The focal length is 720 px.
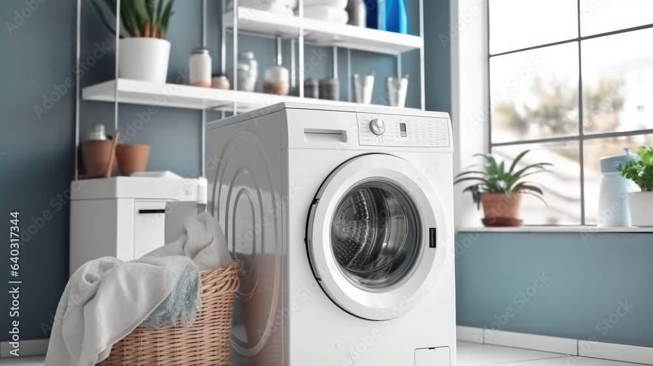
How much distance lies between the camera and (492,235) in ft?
11.4

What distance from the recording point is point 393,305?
2.12 metres

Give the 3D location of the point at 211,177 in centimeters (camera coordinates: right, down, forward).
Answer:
(-42, -2, 259)

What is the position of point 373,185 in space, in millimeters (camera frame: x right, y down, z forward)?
(143, 9, 2189)

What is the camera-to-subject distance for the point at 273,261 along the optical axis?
2.08 meters

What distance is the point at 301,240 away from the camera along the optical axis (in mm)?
2023

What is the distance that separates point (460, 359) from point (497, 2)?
1.97 metres

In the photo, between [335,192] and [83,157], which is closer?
[335,192]

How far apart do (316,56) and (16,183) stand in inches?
64.7

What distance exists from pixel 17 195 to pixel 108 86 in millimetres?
589

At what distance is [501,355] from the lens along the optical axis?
122 inches

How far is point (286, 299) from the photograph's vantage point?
2.00m

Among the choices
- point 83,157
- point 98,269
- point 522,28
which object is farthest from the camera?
point 522,28

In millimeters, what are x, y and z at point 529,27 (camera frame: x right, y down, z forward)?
(1062, -810, 3742)

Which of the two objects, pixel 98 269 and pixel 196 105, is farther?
pixel 196 105

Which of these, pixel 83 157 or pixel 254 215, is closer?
pixel 254 215

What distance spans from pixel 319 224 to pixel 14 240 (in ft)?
5.14

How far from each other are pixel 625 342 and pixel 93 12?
266 cm

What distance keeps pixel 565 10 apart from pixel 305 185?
2.15 metres

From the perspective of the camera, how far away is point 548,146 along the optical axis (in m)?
3.61

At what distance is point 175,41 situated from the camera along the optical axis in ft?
11.0

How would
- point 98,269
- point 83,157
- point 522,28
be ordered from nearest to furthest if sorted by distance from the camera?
point 98,269 → point 83,157 → point 522,28

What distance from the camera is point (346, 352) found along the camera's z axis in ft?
6.84
